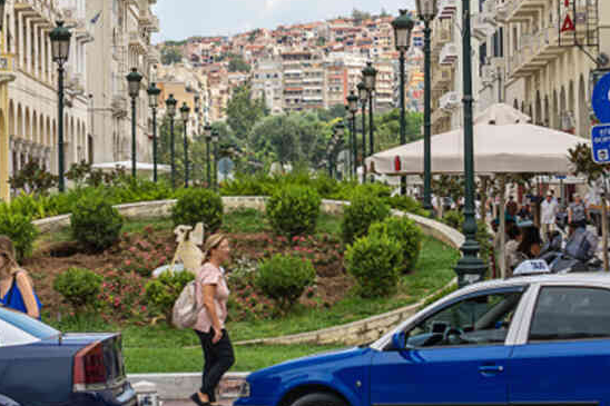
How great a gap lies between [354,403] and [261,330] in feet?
32.6

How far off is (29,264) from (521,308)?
50.0 feet

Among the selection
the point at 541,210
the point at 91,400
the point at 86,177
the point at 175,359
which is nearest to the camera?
the point at 91,400

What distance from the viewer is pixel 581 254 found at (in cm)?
1935

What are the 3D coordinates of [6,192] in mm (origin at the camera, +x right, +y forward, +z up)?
(-12714, 77540, 411)

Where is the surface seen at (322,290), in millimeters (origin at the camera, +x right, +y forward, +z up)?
(229, 24977, -1188)

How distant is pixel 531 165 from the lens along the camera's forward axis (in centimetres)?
2482

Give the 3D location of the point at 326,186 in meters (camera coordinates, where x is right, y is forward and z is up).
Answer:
(0.37, 31.34, 0.29)

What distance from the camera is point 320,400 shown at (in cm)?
1263

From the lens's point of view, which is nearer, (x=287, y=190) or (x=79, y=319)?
(x=79, y=319)

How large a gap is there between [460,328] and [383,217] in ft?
47.7

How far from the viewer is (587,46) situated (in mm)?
66273

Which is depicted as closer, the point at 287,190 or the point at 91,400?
the point at 91,400

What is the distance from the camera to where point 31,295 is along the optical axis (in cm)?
1508

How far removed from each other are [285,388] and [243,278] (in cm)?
1200

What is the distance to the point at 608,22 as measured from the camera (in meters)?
65.9

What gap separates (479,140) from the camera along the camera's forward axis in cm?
2522

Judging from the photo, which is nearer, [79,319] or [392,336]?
[392,336]

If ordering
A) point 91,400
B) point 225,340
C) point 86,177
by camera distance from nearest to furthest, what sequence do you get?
point 91,400, point 225,340, point 86,177

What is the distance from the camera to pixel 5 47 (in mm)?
75206

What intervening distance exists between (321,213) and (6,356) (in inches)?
725

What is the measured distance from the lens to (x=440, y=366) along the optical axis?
40.2ft

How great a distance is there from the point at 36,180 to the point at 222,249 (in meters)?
37.6
